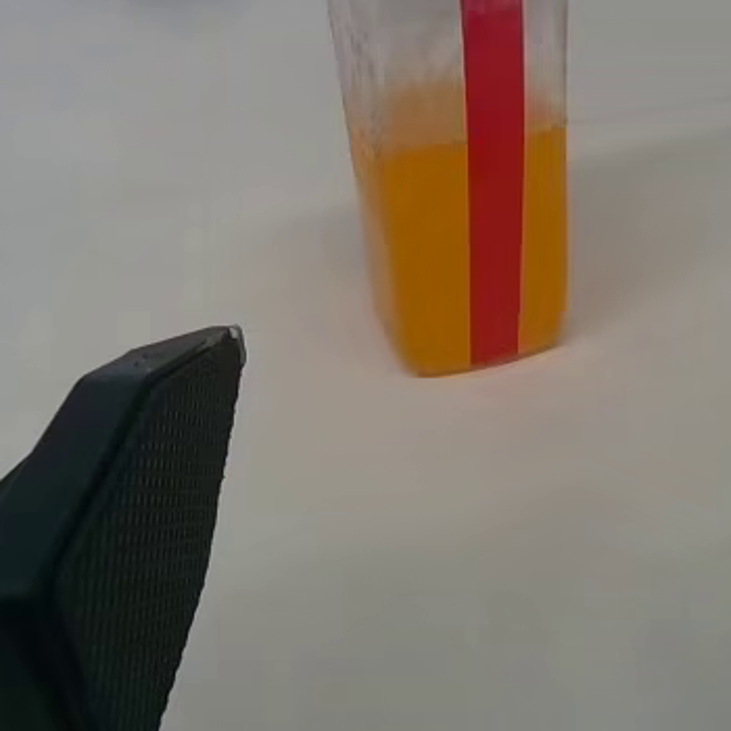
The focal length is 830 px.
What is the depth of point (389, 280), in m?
0.19
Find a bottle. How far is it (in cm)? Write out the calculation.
Pixel: (447, 69)
Edge pixels: (339, 77), (566, 70)
Size in pixels = √((566 - 339)² + (77 - 70)²) = 227 px
Real size ≈ 4.8 cm
Distance from the camera = focal length × real size / size in pixels = 830 × 4.8 / 227 = 17.6 cm
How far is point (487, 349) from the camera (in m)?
0.20
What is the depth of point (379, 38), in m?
0.16
